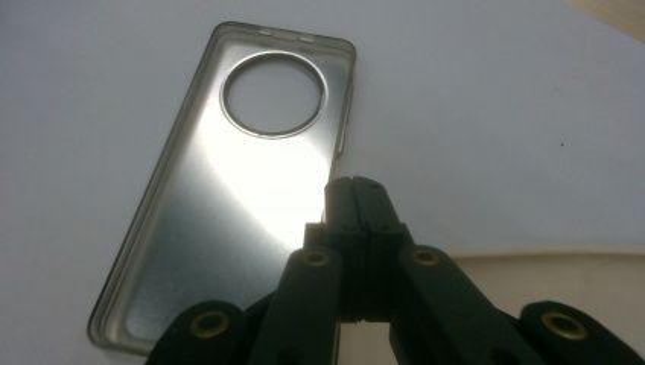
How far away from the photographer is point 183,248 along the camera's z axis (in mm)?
145

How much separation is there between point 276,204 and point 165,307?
0.063 meters

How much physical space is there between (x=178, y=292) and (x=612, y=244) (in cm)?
19.7

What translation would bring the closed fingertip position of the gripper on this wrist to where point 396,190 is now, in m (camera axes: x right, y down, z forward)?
(0.028, -0.002, 0.050)

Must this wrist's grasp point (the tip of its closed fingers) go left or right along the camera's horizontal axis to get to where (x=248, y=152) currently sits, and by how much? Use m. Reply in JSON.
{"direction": "left", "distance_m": 0.046}

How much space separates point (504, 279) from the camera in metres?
0.144

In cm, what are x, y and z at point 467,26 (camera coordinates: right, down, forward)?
(9.5, -10.2, 21.5)

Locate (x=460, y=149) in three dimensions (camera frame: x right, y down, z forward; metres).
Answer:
(0.073, -0.017, 0.174)

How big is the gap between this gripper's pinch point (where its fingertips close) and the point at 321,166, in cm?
5.6

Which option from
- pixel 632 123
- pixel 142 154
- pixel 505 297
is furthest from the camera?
pixel 632 123

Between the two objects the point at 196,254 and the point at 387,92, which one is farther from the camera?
the point at 387,92

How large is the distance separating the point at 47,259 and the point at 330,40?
0.180 metres

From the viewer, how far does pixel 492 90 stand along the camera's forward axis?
0.192 metres

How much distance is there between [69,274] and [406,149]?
165 millimetres

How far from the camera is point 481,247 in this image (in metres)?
0.151

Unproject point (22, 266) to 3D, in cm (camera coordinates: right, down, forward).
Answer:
(-12.7, 3.6, 13.9)

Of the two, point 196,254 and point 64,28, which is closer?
point 196,254

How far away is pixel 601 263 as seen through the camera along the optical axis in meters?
0.148

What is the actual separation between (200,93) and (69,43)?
3.46 inches

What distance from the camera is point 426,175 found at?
16.6 centimetres

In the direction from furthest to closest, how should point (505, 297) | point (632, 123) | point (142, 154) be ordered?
point (632, 123) → point (142, 154) → point (505, 297)

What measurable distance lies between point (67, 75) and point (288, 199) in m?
0.145

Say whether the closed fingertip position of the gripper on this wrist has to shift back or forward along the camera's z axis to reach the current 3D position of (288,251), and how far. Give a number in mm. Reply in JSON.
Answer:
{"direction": "forward", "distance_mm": 34}

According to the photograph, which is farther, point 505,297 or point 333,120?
point 333,120

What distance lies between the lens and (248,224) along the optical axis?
152 millimetres

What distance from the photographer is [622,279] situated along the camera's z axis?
0.145 metres

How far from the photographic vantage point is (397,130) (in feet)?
0.582
